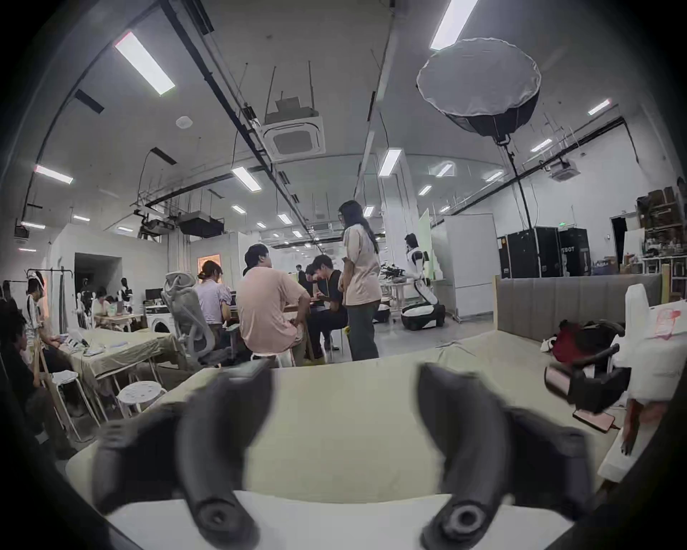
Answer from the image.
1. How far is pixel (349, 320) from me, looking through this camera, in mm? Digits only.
1527
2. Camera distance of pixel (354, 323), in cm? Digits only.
148.4
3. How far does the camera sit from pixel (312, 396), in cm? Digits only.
75.1
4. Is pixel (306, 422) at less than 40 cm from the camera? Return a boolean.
False
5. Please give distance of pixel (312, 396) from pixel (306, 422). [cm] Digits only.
17.2
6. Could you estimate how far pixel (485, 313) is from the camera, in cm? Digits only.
297.6
